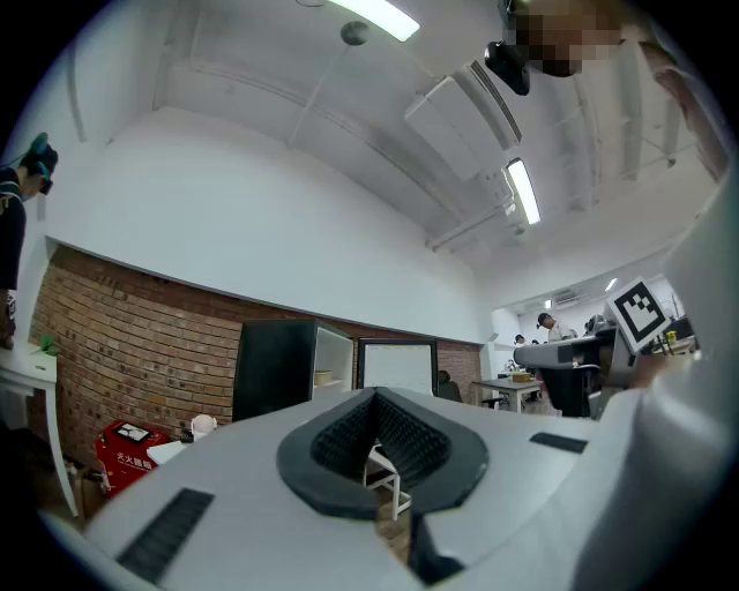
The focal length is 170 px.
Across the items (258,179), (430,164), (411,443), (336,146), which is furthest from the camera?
(430,164)

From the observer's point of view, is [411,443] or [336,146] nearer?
[411,443]

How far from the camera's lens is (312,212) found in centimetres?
138.2

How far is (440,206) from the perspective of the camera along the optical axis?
86.70 inches

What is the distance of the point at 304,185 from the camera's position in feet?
4.584

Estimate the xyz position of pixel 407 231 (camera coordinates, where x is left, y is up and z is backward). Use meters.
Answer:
(-0.476, 0.885, -2.233)

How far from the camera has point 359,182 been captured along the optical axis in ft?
6.225

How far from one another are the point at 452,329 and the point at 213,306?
257.5 centimetres

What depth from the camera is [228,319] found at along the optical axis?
0.921m

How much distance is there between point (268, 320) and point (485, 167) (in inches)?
83.09

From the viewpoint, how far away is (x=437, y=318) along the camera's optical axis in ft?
6.920

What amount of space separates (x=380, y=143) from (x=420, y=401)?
222.8 cm

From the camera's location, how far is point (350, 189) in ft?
5.812

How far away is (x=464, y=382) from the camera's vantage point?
2407 millimetres

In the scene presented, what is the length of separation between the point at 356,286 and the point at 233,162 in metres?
1.530

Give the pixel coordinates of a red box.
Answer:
(128, 444)

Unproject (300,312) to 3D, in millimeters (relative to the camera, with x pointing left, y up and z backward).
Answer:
(497, -107, -1172)

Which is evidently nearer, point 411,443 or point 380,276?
point 411,443
